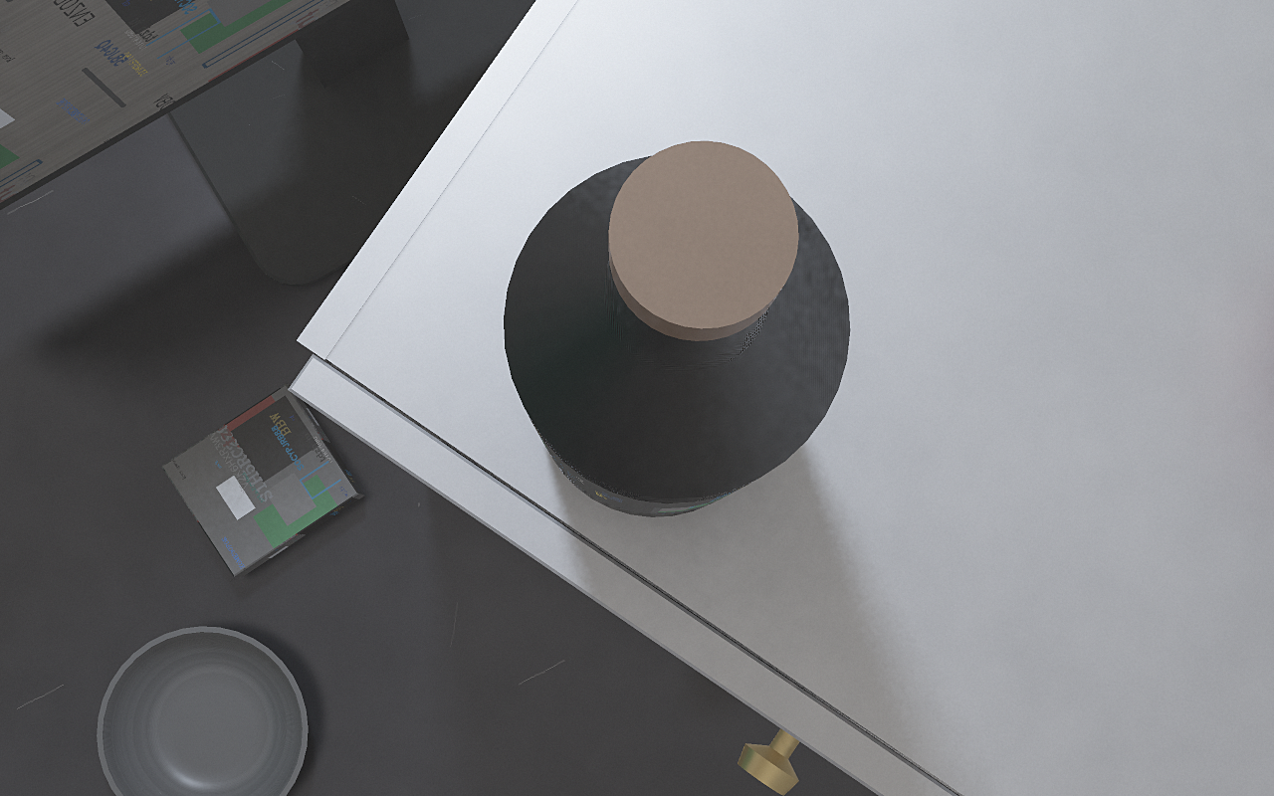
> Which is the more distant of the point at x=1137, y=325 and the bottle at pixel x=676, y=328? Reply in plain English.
Ranking the point at x=1137, y=325 and the bottle at pixel x=676, y=328 by depth, the farther comes out as the point at x=1137, y=325.
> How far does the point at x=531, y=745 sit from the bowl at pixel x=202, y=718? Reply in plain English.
The bowl at pixel x=202, y=718 and the point at x=531, y=745 are 180 millimeters apart.
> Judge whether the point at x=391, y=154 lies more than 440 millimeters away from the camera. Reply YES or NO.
YES
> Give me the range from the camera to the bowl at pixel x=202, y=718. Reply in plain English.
From the lens, the bowl at pixel x=202, y=718 is about 1023 millimeters away.
